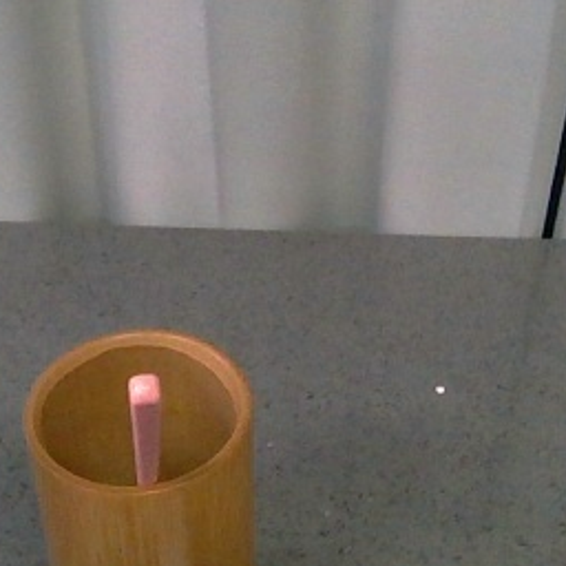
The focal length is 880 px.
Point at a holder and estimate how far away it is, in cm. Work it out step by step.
Pixel: (140, 527)
Opposite edges: (42, 519), (252, 516)
Apparent span = √((252 - 42)² + (519 - 516)²) = 210 px
Actual span ≈ 7.2 cm
Distance from the camera = focal length × actual span / apparent span = 880 × 7.2 / 210 = 30.2 cm
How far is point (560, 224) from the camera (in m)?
0.637
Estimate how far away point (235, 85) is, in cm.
58.6
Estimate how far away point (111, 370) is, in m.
0.337
